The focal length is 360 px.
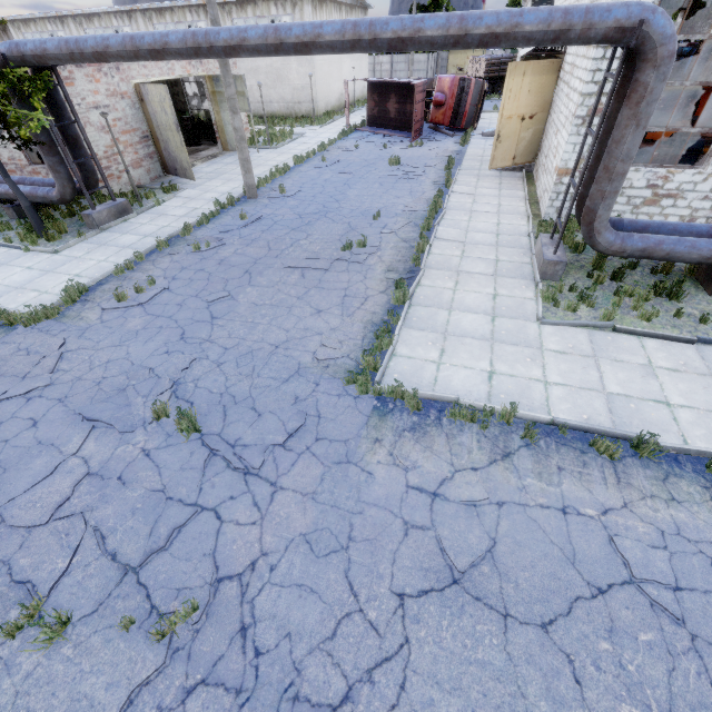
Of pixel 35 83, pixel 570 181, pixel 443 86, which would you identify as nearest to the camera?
pixel 570 181

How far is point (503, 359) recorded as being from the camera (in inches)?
287

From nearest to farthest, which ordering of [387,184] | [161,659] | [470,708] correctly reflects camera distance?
[470,708] → [161,659] → [387,184]

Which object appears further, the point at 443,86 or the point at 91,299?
the point at 443,86

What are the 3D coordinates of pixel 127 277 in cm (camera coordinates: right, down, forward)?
(-676, -232, 1052)

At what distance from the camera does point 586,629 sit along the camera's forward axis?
3.94m

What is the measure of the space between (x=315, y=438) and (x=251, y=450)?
3.42 ft

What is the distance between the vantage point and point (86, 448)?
5.97 meters

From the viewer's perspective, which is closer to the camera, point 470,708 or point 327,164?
point 470,708

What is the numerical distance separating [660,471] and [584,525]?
169 cm

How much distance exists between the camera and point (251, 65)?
31047 mm

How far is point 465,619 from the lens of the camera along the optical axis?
4043 mm

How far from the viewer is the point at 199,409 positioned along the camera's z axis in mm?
6461

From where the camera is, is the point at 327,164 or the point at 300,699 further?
the point at 327,164

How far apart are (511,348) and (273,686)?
22.0ft

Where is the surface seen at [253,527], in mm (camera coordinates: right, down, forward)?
(-1415, 2363, 4895)

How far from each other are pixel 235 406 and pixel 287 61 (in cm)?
3515

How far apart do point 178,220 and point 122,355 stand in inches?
328

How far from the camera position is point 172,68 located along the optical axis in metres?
18.4

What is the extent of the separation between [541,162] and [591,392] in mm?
13228

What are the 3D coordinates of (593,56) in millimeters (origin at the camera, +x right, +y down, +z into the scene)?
(6562, -8284, 9836)

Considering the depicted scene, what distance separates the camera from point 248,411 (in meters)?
6.41

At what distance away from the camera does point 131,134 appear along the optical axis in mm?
16891
